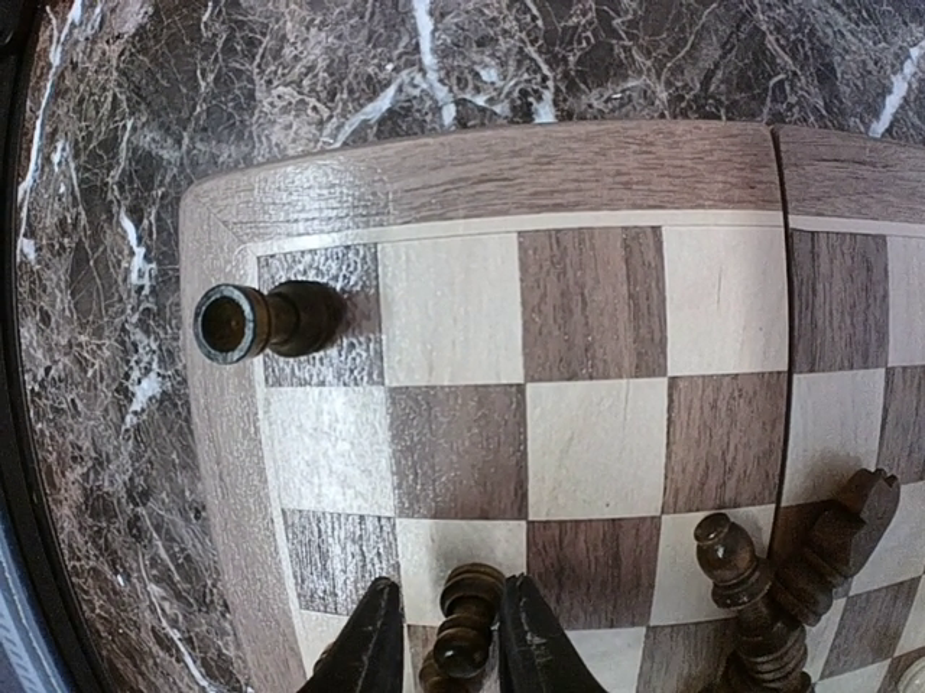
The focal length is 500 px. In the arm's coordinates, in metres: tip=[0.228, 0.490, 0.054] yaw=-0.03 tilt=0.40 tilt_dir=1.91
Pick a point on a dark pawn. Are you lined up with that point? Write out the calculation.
Dark pawn: at (239, 321)
Where the gripper would land: (450, 599)
Error right in the picture ≈ -0.034 m
Error up in the picture ≈ 0.058 m
Picture right, in the arm's axes = (cos(yaw), sin(yaw)) = (cos(-0.03), sin(-0.03)) = (1.000, -0.030)
Picture up, in the arm's axes = (-sin(yaw), cos(yaw)) = (0.030, 1.000)
Move = error right * picture right + error up * picture up = -0.034 * (1.000, -0.030) + 0.058 * (0.030, 1.000) = (-0.032, 0.059) m
Target = tip + move = (0.228, 0.490) + (-0.032, 0.059) = (0.196, 0.549) m
Distance to move = sqrt((-0.032)^2 + 0.059^2) = 0.067 m
Lined up (within 0.02 m)? 0.067 >= 0.02, so no
